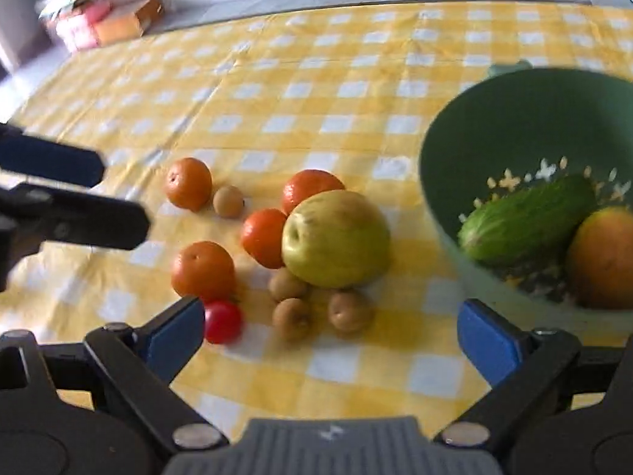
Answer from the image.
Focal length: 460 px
**If this photo were rotated 180 degrees, which would then sit nearer the top edge, the green colander at [524, 119] or the cucumber at [534, 221]?**
the cucumber

**If the big orange at [202, 270] were pushed toward the left edge of the photo, would it get horizontally farther from the large pear at [334, 237]?**
yes

**If the green colander at [524, 119] should be pushed away from the large pear at [334, 237], do the fingers go on its right or left side in the camera image?**
left

**Counting sideways only, which of the big orange at [202, 270] or the cucumber at [534, 221] sits farther from the right side of the frame?**
the big orange

**Would the green colander at [524, 119] get closer to the centre if the camera's view shifted right?**
yes

